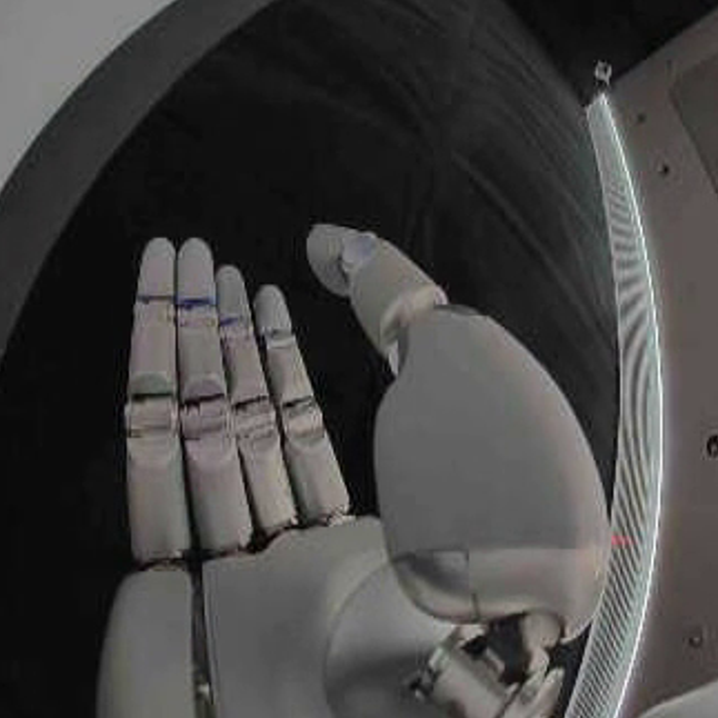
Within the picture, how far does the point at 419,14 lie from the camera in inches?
38.43

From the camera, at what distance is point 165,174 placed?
18.13 inches

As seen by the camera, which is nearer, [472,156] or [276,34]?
[276,34]

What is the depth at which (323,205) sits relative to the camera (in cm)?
61.8

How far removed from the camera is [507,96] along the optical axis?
1.22 metres

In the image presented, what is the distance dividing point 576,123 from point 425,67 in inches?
79.73

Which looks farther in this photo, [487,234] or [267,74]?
[487,234]

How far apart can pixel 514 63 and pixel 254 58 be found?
1.76 meters

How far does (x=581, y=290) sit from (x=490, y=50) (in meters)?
1.18

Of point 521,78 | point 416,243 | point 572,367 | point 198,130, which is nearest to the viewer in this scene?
point 198,130

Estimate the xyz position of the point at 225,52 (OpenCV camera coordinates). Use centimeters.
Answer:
(-32.5, -60.3, 54.4)

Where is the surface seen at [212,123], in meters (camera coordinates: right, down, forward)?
(-0.310, -0.399, 0.516)

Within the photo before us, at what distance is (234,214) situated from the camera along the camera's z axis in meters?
0.52

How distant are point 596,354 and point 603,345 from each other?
129mm

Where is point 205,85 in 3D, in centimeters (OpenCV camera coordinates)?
(-34.3, -49.2, 51.4)

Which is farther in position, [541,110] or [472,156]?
[541,110]

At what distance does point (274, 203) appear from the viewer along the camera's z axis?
56.4 centimetres

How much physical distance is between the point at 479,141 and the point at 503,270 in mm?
432

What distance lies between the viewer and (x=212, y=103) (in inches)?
20.40

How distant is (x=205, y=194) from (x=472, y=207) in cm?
76.8

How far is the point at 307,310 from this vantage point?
22.49 inches

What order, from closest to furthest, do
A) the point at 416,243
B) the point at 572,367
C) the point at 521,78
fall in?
1. the point at 416,243
2. the point at 572,367
3. the point at 521,78

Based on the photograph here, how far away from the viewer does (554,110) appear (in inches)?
63.15
